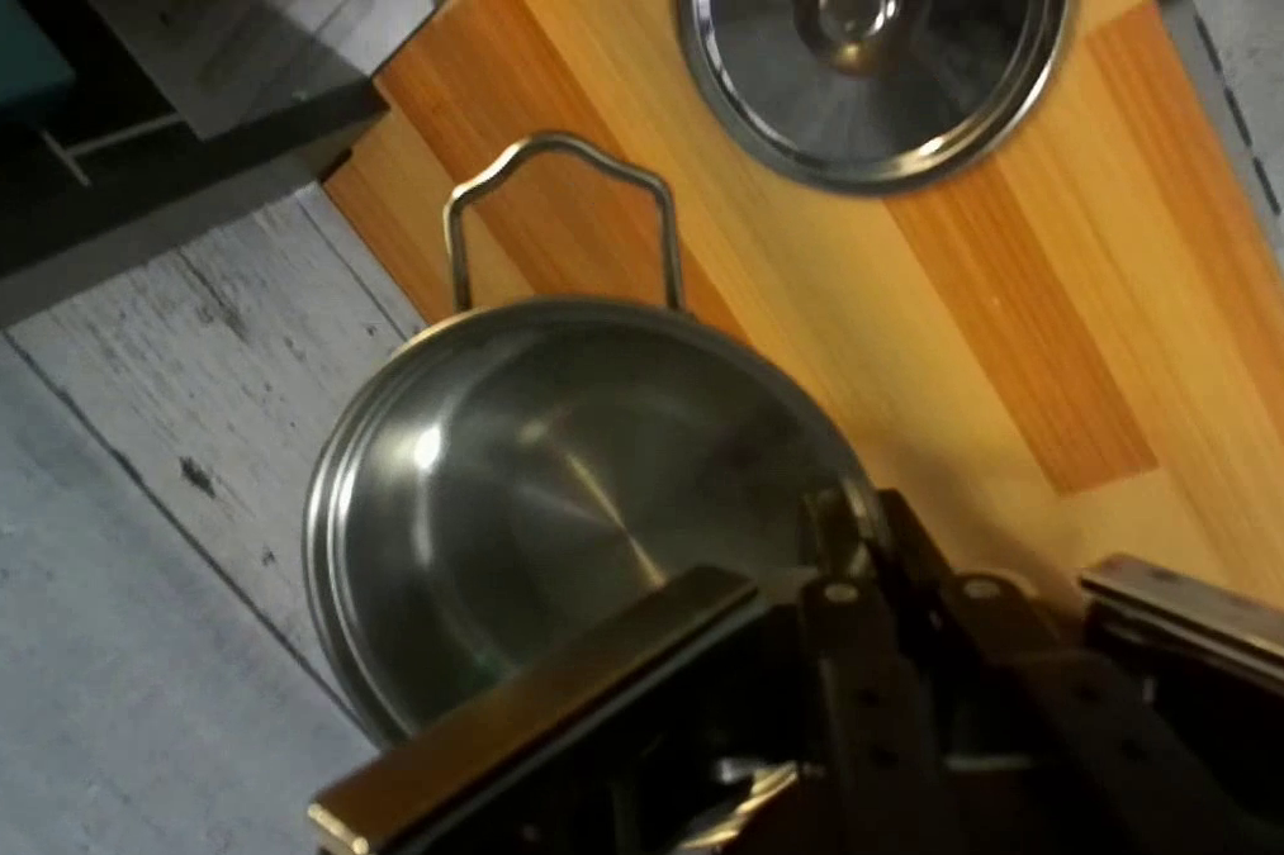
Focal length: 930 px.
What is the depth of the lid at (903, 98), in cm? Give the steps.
Actual size ~ 8.7 cm
Edge pixels: (704, 98), (1037, 98)
Apparent size = 1037 - 704 = 333 px
Distance from the camera = focal length * actual size / apparent size = 930 * 8.7 / 333 = 24.3 cm
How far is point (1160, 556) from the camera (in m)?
0.278
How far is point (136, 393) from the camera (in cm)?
25.6
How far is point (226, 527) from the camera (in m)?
0.262
